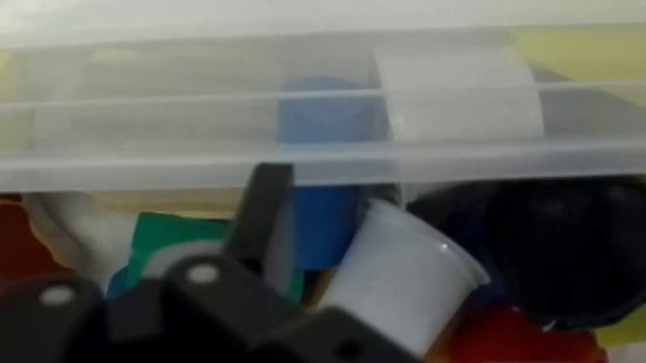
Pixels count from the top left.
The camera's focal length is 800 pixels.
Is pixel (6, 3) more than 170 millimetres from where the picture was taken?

yep

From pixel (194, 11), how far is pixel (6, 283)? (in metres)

Close to 0.113 metres.

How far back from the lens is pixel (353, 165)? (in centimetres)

15.3 centimetres or so.

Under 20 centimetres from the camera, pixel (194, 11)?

nope

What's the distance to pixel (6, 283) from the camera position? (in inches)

Maybe 11.0 inches.

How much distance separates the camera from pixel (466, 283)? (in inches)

11.0 inches, roughly.

